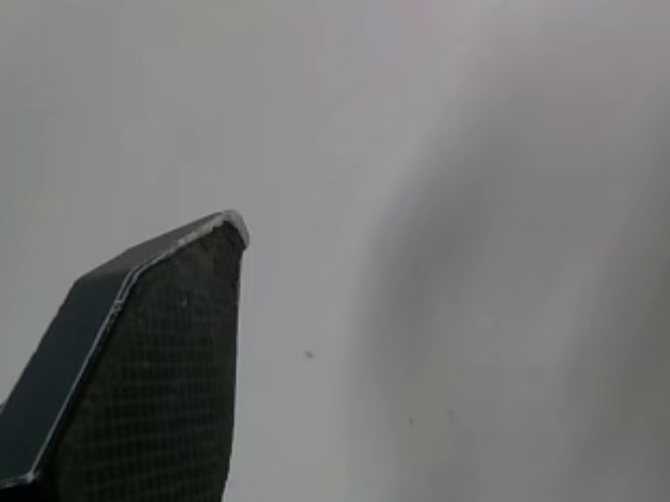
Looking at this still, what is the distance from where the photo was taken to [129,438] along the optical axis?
0.248 ft

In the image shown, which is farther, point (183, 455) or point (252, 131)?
point (252, 131)

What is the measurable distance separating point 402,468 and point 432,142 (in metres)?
0.059

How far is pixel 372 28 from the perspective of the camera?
176 millimetres

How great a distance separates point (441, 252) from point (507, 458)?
0.037m

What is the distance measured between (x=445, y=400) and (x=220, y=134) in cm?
7.8

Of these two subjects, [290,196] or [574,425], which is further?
[290,196]

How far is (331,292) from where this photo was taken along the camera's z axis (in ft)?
0.515

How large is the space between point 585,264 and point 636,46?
4.3cm

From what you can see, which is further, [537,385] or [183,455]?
[537,385]

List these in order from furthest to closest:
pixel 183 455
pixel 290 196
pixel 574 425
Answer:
pixel 290 196 → pixel 574 425 → pixel 183 455

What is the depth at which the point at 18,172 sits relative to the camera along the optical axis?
214mm

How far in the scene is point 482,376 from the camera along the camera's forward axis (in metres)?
0.139

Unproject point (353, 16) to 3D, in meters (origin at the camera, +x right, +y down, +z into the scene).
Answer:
(0.004, -0.051, 0.180)

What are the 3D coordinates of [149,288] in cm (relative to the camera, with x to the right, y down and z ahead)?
(-1.7, 0.3, 8.2)

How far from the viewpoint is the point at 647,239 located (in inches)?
5.29

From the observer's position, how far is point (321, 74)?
178 millimetres

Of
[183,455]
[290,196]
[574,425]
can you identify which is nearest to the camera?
[183,455]

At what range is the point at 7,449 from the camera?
67mm

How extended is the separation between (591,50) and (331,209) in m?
0.058

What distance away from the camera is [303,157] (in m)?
0.171

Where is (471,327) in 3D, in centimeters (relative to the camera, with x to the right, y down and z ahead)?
(2.3, 1.3, 14.3)

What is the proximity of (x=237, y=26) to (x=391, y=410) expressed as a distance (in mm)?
97
